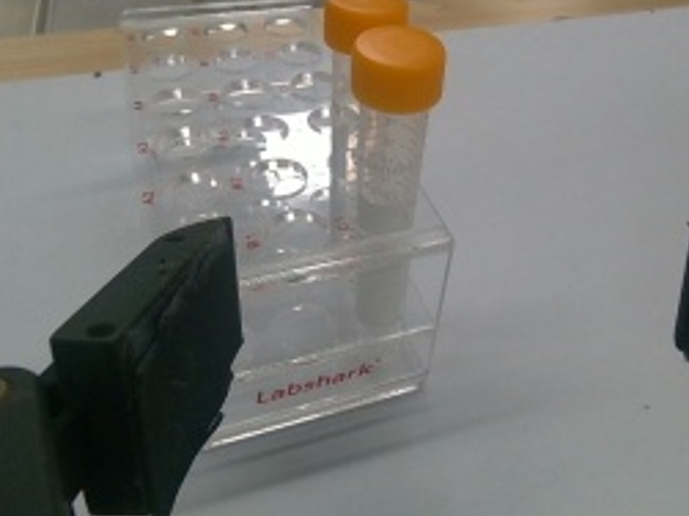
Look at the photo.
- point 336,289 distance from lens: 6.3 in
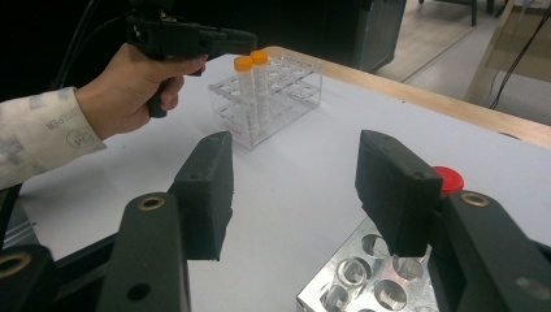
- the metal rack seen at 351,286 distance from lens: 6.8 in
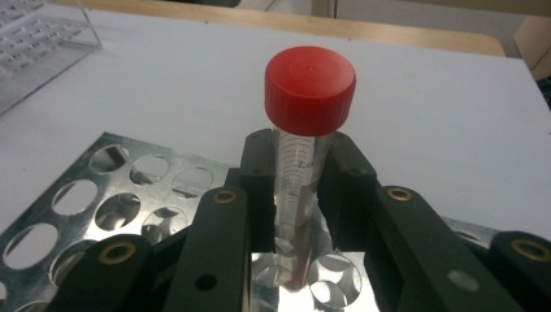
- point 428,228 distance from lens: 2.4 in
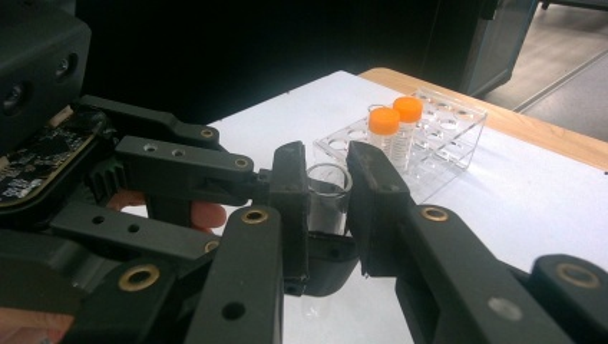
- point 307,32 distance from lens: 46.1 in
